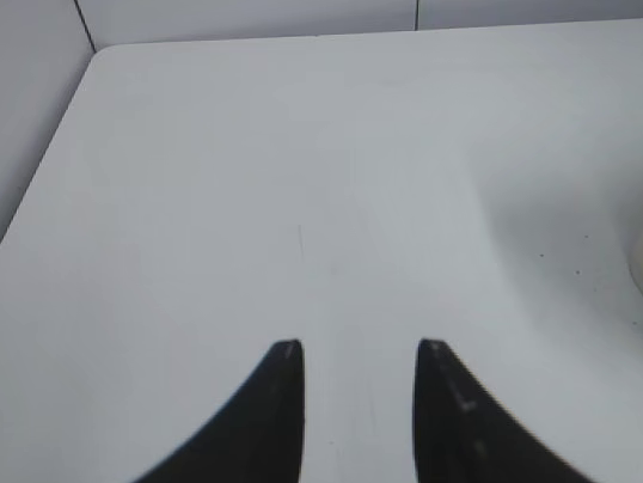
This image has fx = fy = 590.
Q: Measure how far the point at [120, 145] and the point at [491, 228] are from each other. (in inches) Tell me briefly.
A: My estimate is 14.2 inches.
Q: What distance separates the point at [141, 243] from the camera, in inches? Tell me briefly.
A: The depth is 19.3 inches.
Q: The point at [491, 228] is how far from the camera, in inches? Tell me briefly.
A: About 18.8 inches from the camera.
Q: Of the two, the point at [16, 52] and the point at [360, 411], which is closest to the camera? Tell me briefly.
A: Going with the point at [360, 411].
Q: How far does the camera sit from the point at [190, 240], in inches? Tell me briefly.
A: It's about 19.2 inches away.
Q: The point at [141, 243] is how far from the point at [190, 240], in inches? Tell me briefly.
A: Roughly 1.6 inches.
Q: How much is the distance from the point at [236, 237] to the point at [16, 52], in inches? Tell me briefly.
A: Looks like 11.1 inches.
